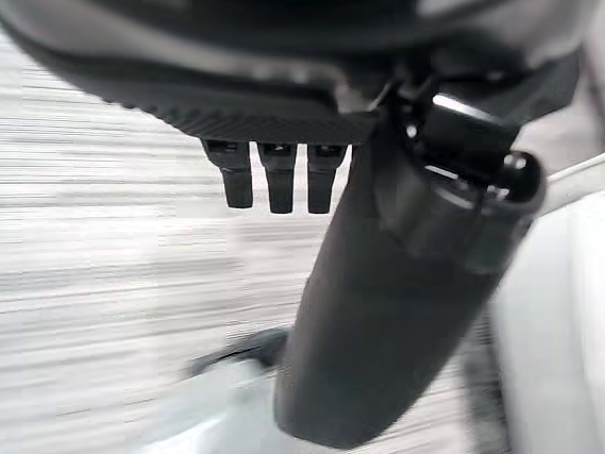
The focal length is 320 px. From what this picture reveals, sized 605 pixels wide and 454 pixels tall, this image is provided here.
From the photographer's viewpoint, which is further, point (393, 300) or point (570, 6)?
point (393, 300)

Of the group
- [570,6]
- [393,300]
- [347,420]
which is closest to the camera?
[570,6]

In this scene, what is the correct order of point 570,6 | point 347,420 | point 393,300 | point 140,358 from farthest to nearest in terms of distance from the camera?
1. point 140,358
2. point 347,420
3. point 393,300
4. point 570,6

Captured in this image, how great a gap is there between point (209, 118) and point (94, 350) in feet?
1.971

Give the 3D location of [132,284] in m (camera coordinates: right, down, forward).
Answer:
(-0.293, 0.100, 0.558)

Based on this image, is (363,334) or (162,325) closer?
(363,334)

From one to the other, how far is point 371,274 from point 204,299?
1.802 ft

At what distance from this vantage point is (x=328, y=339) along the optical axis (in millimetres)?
90

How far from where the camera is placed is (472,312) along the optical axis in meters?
0.075

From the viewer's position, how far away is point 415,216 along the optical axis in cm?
6.1

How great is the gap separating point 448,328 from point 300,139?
0.189 feet

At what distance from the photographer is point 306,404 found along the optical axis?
112 mm

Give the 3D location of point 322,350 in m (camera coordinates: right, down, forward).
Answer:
(0.006, 0.037, 0.093)

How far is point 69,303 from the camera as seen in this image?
1.742 ft

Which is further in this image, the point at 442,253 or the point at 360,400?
the point at 360,400

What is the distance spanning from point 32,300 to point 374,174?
65.0 cm

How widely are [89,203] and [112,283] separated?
0.474ft

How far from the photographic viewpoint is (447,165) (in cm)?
6.1

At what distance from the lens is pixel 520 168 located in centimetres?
6.1

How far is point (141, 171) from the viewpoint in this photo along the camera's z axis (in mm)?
605

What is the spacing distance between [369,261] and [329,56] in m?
0.042

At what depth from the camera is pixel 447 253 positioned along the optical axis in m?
0.064

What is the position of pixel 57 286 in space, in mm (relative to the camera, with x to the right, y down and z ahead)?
(-400, 98, 533)
